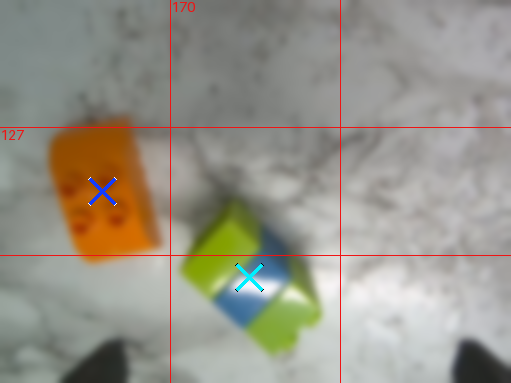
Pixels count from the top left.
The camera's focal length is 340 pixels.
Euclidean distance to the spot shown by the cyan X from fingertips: 51 mm.
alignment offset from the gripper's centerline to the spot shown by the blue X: 79 mm left / 12 mm up.
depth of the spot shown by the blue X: 147 mm.
